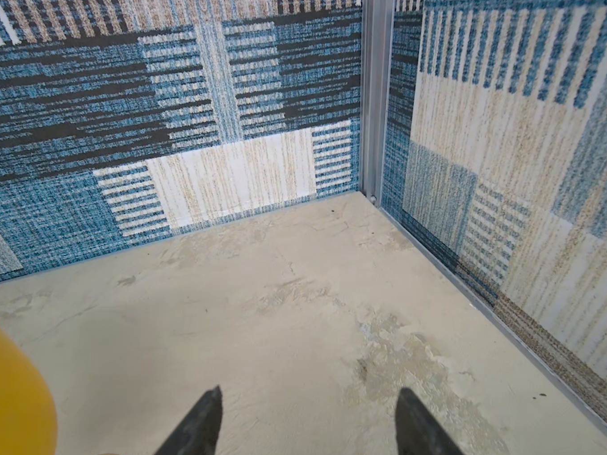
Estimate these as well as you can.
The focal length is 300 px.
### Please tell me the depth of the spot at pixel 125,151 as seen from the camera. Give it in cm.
approximately 43.0cm

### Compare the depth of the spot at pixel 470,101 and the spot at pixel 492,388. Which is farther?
the spot at pixel 470,101

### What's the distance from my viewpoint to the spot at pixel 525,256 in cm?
approximately 30.6cm

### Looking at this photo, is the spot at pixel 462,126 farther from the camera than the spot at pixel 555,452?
yes

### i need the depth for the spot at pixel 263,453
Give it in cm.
approximately 22.5cm

